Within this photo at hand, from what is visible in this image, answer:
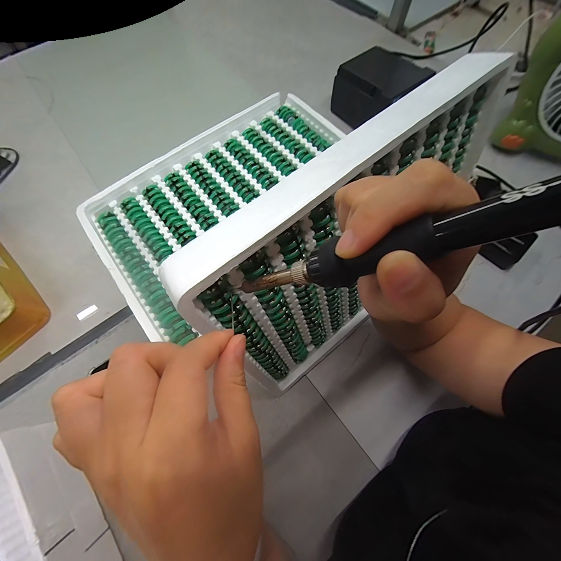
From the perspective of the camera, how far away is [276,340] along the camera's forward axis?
0.840ft

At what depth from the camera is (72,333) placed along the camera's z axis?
0.380m

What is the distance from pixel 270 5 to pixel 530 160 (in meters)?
0.781

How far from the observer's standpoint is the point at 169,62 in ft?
2.147

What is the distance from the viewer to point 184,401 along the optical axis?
0.095m

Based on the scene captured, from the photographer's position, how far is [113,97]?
0.602m

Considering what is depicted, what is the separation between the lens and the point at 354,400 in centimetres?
33.6

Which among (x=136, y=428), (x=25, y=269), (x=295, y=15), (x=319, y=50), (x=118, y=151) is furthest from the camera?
(x=295, y=15)

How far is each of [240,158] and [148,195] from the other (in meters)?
0.134

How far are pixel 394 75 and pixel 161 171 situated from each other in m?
0.433

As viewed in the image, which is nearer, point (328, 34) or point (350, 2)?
point (328, 34)

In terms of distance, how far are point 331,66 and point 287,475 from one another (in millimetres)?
779

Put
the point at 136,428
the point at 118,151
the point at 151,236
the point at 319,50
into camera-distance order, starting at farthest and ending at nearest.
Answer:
1. the point at 319,50
2. the point at 118,151
3. the point at 151,236
4. the point at 136,428

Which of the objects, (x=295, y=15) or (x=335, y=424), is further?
(x=295, y=15)

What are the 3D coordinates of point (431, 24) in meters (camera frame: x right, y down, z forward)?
(0.395, -0.672, 0.648)

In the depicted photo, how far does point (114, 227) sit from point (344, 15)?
786 millimetres

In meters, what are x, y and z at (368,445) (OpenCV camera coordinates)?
(0.113, 0.212, 0.317)

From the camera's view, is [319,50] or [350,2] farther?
[350,2]

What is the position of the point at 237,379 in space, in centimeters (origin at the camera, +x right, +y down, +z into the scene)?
(-2.1, 5.0, 12.4)

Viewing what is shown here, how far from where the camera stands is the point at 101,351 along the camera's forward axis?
36.6 centimetres

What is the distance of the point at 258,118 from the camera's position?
1.232 ft

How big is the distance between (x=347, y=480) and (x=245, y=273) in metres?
0.302

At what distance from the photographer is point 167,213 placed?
0.317m
